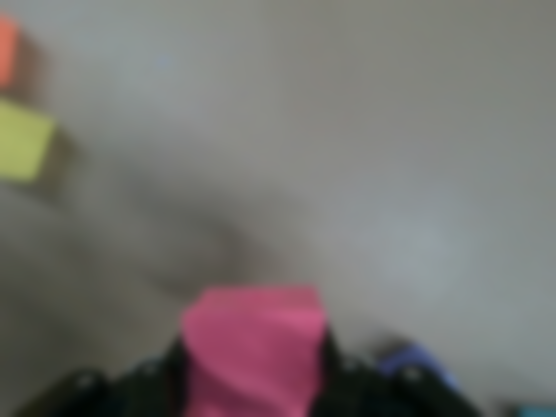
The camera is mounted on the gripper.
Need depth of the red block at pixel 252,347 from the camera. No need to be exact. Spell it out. thirteen centimetres
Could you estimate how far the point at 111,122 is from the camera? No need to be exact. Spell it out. thirty-one centimetres
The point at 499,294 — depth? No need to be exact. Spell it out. twenty-nine centimetres
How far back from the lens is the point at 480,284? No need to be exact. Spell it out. twenty-nine centimetres
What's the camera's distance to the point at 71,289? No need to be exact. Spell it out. thirty-one centimetres
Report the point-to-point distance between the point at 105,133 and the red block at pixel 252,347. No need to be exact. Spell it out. twenty-seven centimetres
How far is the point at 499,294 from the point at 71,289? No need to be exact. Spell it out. thirty-eight centimetres
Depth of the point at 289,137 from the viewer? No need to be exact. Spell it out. thirty centimetres
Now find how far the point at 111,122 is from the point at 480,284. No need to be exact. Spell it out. thirty-six centimetres
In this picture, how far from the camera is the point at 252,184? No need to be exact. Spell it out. thirty centimetres
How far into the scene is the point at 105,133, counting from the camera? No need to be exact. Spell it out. thirty-one centimetres
